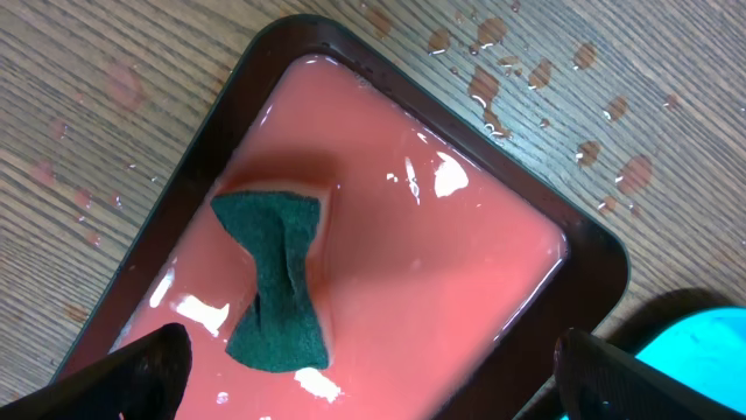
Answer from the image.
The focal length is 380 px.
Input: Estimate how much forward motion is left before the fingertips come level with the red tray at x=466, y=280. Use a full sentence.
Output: The approach depth from the fingertips to the red tray at x=466, y=280 is about 9.5 cm.
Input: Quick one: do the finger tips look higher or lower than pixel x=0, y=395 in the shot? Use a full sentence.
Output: The finger tips are higher in the shot.
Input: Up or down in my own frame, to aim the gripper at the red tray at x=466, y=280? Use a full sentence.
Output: In the gripper's frame, the vertical direction toward the red tray at x=466, y=280 is down.
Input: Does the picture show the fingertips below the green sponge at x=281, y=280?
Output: Yes.
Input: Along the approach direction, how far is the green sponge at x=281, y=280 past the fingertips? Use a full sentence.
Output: The gripper's remaining advance to be level with the green sponge at x=281, y=280 is 6.8 cm.
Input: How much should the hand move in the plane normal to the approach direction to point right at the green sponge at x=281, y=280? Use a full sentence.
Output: The sideways and vertical offset from the gripper's axis to the green sponge at x=281, y=280 is 4.1 cm to the left and 3.1 cm down.
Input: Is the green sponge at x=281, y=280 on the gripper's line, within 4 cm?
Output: no
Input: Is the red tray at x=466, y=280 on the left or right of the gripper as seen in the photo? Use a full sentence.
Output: The red tray at x=466, y=280 lies to the gripper's right.
